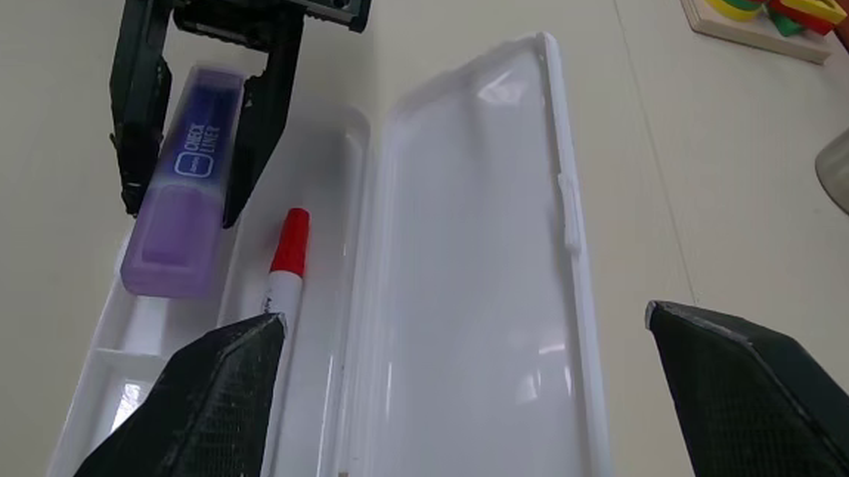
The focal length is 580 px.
* **range to the purple highlighter:** 0.183 m
* **range to the red marker @ <288, 268>:** 0.233 m
* **the purple highlighter grasp width:** 0.024 m
* **distance from the purple highlighter @ <170, 260> to the red marker @ <288, 268>:** 0.057 m
